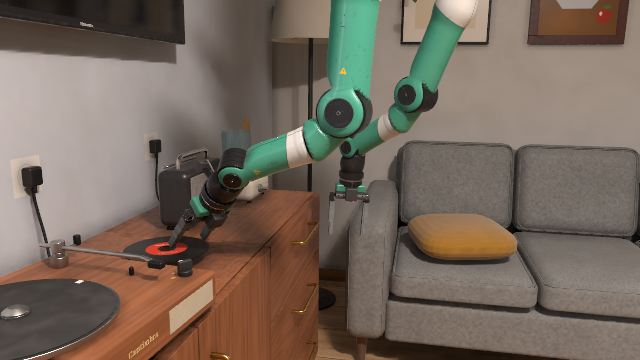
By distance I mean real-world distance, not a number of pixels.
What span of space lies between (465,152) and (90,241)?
167.7 centimetres

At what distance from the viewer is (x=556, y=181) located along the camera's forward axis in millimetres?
2254

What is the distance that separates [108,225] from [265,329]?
50.5 cm

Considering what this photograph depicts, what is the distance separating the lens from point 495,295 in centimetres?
178.5

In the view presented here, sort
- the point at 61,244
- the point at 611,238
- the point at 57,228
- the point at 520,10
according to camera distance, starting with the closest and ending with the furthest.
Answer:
the point at 61,244
the point at 57,228
the point at 611,238
the point at 520,10

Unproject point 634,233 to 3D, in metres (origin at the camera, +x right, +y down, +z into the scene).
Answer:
(1.435, 0.244, 2.333)

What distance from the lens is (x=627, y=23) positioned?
7.723 ft

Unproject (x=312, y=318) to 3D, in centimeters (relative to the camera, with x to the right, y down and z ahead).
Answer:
(-2.6, 47.2, 174.1)

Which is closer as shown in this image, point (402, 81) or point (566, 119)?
point (402, 81)

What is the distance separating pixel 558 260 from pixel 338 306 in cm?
105.7

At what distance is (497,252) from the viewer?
1.869 m

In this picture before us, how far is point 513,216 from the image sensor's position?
7.670 ft

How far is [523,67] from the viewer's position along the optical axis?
8.114 feet

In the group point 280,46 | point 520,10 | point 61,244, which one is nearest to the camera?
point 61,244

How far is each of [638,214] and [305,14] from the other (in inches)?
66.64

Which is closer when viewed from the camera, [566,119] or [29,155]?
[29,155]

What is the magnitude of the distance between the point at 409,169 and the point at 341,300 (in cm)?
76.2

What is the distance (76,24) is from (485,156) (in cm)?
179.0

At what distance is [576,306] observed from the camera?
1739 mm

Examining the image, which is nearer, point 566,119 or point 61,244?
point 61,244

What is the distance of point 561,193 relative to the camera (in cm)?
225.0

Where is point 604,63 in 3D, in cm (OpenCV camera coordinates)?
(133.7, -54.7, 240.3)

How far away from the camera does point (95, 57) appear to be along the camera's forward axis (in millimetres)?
1243
